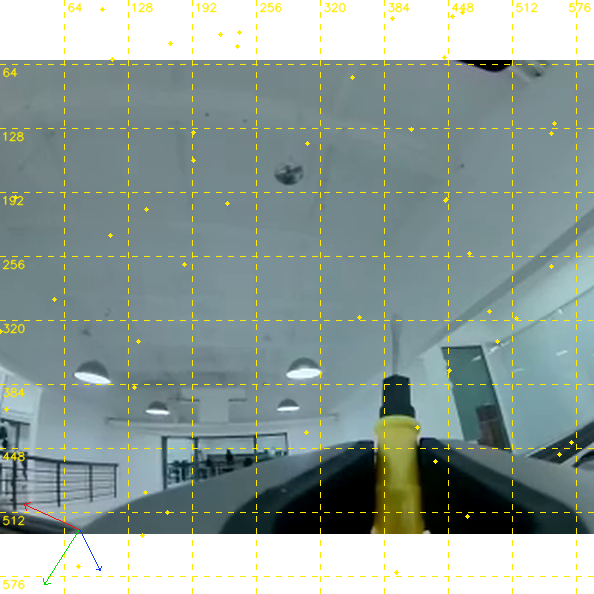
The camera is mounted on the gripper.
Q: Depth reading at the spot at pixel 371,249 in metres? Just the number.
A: 3.29
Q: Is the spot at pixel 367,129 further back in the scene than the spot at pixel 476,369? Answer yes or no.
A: No.
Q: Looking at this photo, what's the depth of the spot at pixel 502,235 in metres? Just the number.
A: 1.66
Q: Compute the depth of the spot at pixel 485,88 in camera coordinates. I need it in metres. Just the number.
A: 1.53
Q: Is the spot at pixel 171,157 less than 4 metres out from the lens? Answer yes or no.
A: Yes.
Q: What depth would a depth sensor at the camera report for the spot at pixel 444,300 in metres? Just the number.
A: 2.33
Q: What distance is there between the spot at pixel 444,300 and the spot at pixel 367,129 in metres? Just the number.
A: 1.70
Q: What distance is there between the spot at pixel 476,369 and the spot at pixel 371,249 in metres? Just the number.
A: 2.27
